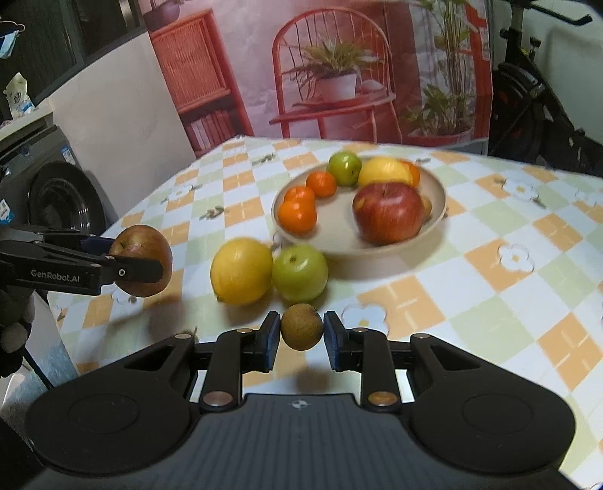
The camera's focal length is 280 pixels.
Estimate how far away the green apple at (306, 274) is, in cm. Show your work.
Actual span ≈ 4.6 cm
Edges: (271, 274), (328, 274)
Span in the image = 328 − 271 = 57 px
Distance from the camera = focal length × actual span ÷ span in the image = 280 × 4.6 ÷ 57 = 22.6 cm
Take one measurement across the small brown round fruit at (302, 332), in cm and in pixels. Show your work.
Actual span ≈ 2.4 cm
Edges: (302, 303), (302, 351)
Span in the image = 351 − 303 = 48 px
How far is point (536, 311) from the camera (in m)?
0.167
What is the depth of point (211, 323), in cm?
24.6
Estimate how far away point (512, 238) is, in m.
0.231
